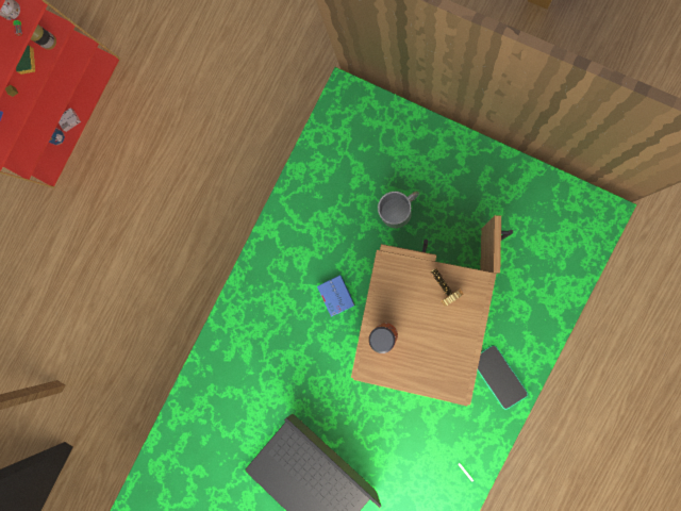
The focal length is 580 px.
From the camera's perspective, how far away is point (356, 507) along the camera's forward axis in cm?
153.1

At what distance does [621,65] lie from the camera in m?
2.38

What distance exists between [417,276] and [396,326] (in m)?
0.12

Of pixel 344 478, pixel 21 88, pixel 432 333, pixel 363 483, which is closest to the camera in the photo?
pixel 432 333

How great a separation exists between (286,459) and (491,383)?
0.58 meters

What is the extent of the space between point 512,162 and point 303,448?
947 millimetres

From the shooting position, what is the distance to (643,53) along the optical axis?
2367 mm

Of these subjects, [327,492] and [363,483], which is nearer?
[363,483]

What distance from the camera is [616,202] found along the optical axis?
149.7cm

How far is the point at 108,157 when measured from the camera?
2.66 m

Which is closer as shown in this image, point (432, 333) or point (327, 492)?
point (432, 333)

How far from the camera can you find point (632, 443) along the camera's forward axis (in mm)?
2286

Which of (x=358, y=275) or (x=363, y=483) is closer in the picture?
(x=363, y=483)

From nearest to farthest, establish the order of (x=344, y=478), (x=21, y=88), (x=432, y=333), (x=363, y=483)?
(x=432, y=333), (x=363, y=483), (x=344, y=478), (x=21, y=88)

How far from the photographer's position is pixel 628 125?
1.14 m

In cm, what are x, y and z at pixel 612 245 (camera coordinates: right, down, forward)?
(70.0, -2.6, 149.3)

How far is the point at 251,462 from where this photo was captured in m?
1.58

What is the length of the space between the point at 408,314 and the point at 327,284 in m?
0.35

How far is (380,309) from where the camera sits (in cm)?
127.9

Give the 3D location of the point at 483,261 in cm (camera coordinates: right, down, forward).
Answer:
(36.0, 1.5, 145.9)

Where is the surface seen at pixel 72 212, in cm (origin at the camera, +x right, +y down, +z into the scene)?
(-123.4, -19.9, 267.2)

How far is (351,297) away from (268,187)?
3.667 ft

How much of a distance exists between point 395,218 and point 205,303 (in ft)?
4.19
